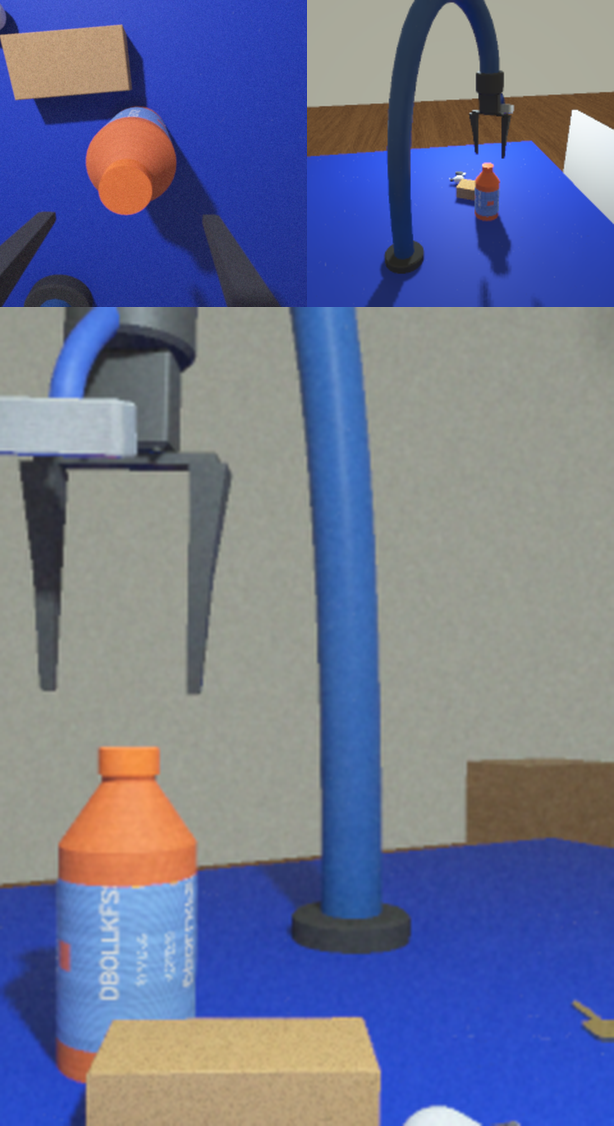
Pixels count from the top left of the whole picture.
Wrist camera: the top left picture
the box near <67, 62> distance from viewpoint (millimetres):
227
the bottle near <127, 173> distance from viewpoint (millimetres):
134
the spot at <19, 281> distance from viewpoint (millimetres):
340
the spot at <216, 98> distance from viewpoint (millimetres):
275
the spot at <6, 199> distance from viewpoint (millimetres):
305
